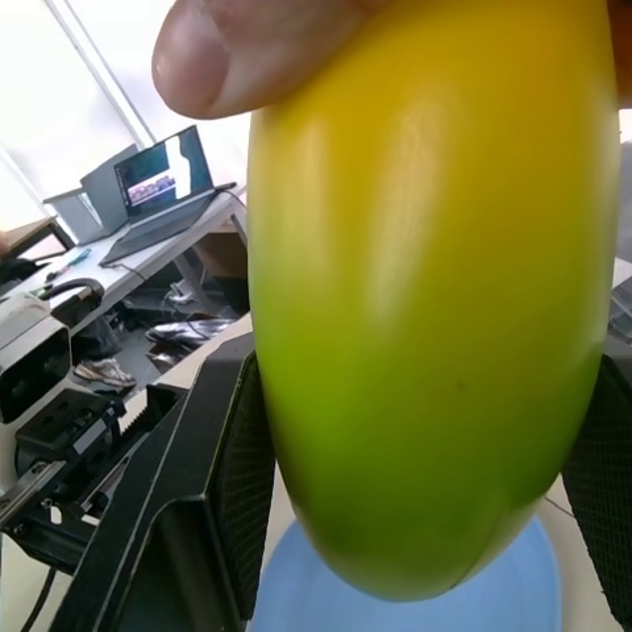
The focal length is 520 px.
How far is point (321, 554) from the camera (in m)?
0.078
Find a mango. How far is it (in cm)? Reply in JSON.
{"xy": [435, 181], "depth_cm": 5.5}
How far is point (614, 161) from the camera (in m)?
0.061
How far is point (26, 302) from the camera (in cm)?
24.8
